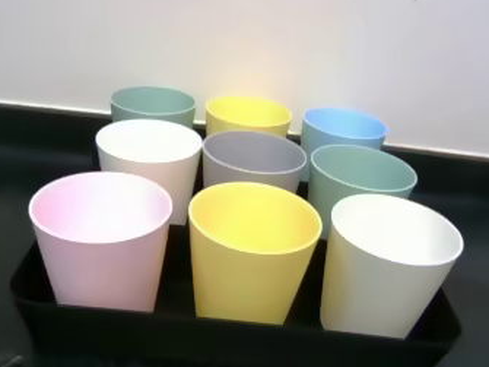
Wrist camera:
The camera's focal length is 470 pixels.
Comparing closeness to the camera, which of these claims is a mistake: the green cup at pixel [137, 103] is nearer or the yellow cup at pixel [254, 221] is nearer? Format: JSON
Answer:
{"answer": "the green cup is nearer"}
Which side of the pink cup at pixel [101, 211], left or right, should a spoon go if it must sit between the pink cup at pixel [101, 211] and the yellow cup at pixel [254, 221] in the picture? Format: JSON
Answer:
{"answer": "right"}
Scanning the photo from its left edge to its right, does the centre come before or after the green cup at pixel [137, 103]? Format: JSON
Answer:
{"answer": "after"}
If paint floods the photo upward from the bottom, does the yellow cup at pixel [254, 221] stay clear of it longer than the green cup at pixel [137, 103]? Format: JSON
Answer:
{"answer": "no"}
Placing cropped thumbnails of the pink cup at pixel [101, 211] and the yellow cup at pixel [254, 221] side by side in their original left-to-right order, which would be at the left end, the yellow cup at pixel [254, 221] or the pink cup at pixel [101, 211]? Format: JSON
Answer:
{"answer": "the pink cup"}
In the picture, is moving to the green cup at pixel [137, 103] from the centre a move towards or away from the right edge? Format: JSON
Answer:
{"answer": "away from"}
